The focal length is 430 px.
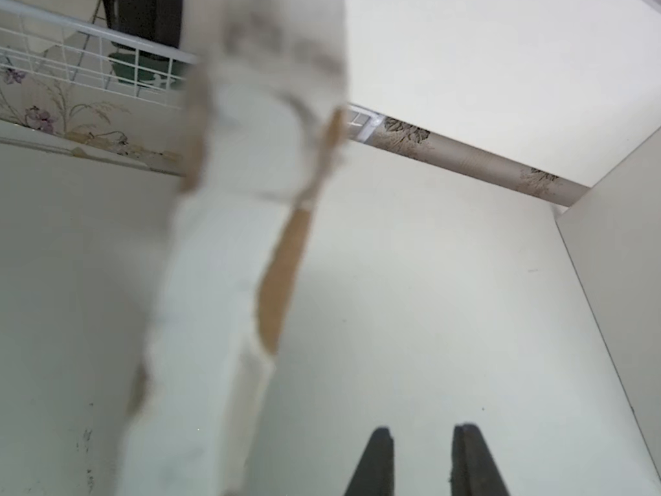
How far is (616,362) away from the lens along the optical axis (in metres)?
0.187

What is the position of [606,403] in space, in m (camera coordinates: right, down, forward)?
(0.120, 0.064, 0.175)

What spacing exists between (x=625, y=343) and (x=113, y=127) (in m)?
0.478

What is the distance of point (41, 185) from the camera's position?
16.74 inches

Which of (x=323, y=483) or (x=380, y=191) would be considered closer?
(x=323, y=483)

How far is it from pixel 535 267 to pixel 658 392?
72 millimetres

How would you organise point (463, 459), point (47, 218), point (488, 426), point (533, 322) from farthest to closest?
point (47, 218)
point (533, 322)
point (488, 426)
point (463, 459)

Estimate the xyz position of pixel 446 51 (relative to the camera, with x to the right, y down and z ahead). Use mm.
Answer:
(41, -65, 143)

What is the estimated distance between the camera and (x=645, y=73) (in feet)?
0.481

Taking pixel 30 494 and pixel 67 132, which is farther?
pixel 67 132

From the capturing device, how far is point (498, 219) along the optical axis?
212 millimetres

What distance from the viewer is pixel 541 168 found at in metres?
0.195

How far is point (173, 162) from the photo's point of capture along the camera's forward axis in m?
0.502

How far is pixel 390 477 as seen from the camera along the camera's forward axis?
8.4 centimetres

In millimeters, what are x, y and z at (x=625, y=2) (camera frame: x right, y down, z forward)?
(100, -78, 124)

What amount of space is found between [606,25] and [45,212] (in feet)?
1.412

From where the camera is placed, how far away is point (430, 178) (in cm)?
21.0

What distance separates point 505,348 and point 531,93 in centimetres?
9.8

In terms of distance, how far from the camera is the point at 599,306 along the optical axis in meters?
0.198

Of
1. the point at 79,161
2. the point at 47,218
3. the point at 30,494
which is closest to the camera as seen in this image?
the point at 30,494

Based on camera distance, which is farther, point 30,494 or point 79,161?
point 79,161

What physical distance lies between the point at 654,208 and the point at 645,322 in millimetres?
50
